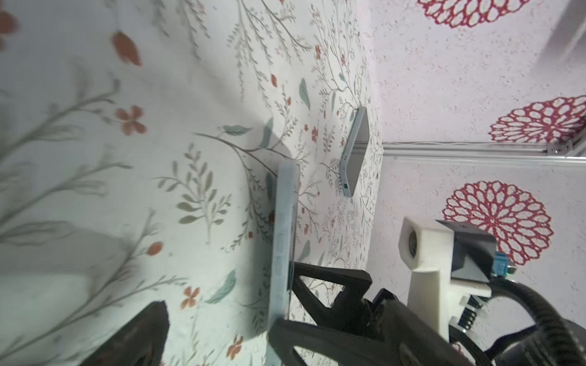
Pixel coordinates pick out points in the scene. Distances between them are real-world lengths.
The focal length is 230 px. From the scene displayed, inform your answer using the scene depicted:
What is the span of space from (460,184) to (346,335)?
0.714m

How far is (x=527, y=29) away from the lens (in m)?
0.401

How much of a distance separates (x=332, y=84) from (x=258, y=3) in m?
0.159

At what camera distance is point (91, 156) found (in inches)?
3.25

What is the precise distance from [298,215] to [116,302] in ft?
0.562

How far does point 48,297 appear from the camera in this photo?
0.075 m

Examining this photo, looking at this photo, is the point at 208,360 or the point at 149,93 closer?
the point at 149,93

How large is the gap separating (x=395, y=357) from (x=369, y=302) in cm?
15.0

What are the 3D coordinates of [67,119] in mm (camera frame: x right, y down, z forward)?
(-79, -21, 76)

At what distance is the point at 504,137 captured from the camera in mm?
644

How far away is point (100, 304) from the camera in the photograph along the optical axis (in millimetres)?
89

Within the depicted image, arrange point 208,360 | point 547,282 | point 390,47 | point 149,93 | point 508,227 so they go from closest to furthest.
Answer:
point 149,93 → point 208,360 → point 390,47 → point 547,282 → point 508,227

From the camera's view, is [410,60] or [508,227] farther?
[508,227]

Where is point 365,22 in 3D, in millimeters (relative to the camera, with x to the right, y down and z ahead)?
(131, -276, 435)

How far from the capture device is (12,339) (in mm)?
68

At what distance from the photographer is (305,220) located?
26.4 cm

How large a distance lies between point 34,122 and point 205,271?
102mm

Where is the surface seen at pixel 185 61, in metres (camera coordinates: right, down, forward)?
(-0.055, -0.058, 0.114)

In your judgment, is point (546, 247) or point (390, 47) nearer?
point (390, 47)

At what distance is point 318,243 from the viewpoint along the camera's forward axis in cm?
30.4

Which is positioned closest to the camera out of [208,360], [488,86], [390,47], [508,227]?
[208,360]

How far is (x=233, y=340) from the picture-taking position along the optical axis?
0.168 m

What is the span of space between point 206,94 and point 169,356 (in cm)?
13.5
